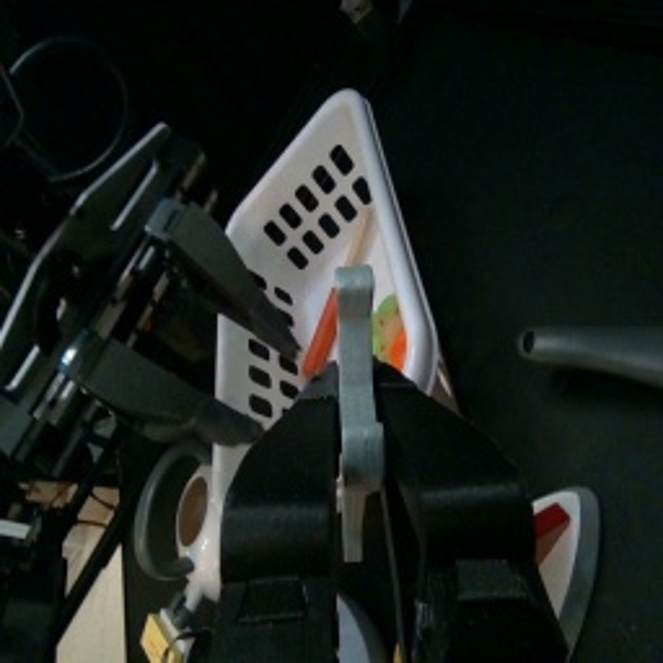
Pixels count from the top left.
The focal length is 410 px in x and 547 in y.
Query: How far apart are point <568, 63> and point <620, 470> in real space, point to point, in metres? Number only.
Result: 0.282
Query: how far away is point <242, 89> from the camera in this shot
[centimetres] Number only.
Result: 74.9
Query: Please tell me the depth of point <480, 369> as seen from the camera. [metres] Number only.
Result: 0.326
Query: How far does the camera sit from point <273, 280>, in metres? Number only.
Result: 0.502
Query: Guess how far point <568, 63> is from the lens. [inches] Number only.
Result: 14.6
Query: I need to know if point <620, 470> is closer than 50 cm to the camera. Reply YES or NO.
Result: YES
